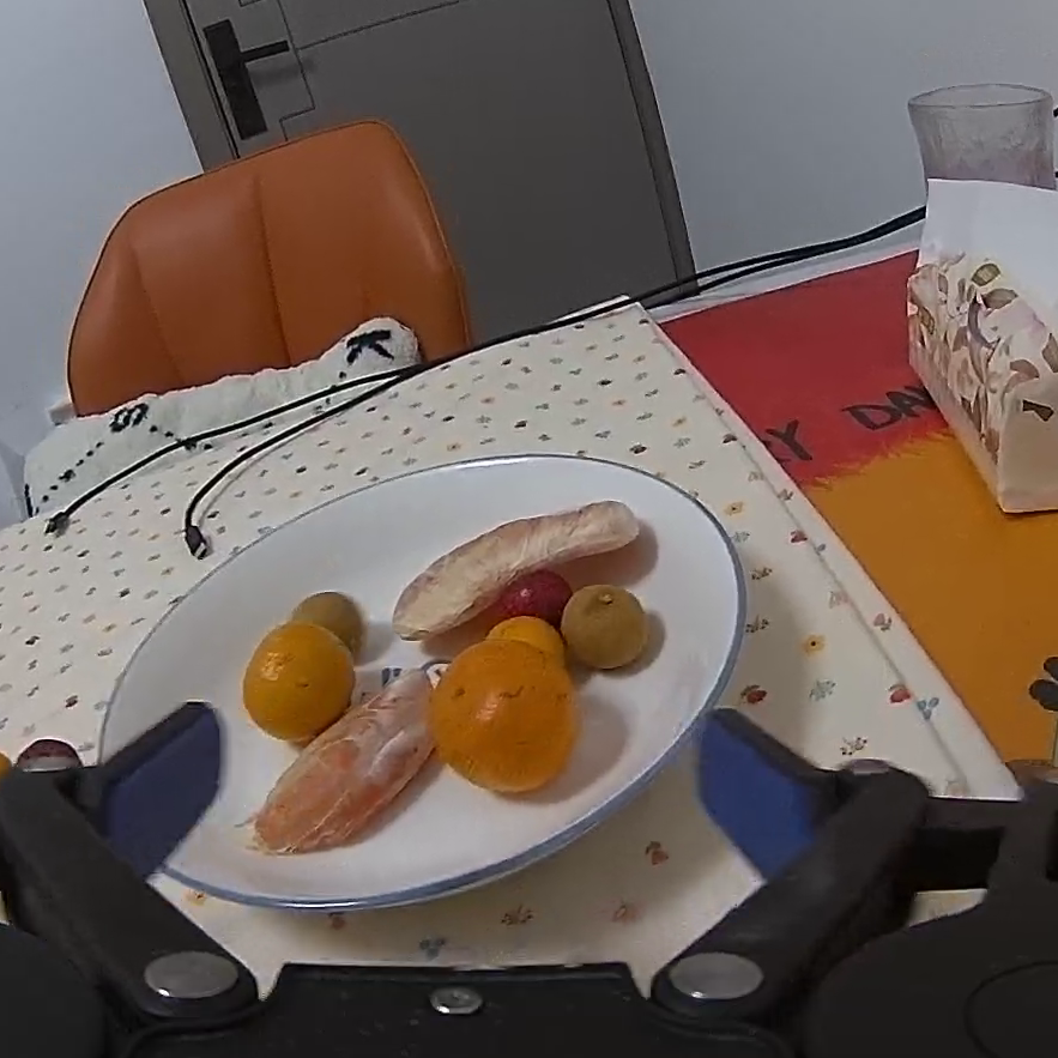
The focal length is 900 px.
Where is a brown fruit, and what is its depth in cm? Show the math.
Location: (606, 629)
Edge pixels: (561, 627), (648, 627)
Size in pixels = 648 - 561 = 87 px
Actual size ≈ 2.7 cm
Distance = focal length * actual size / size in pixels = 900 * 2.7 / 87 = 27.9 cm
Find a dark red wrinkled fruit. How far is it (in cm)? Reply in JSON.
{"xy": [539, 597], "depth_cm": 29.1}
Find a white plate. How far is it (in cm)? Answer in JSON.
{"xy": [446, 834], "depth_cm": 24.0}
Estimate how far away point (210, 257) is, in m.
0.937
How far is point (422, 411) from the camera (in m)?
0.533
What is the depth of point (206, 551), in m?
0.453
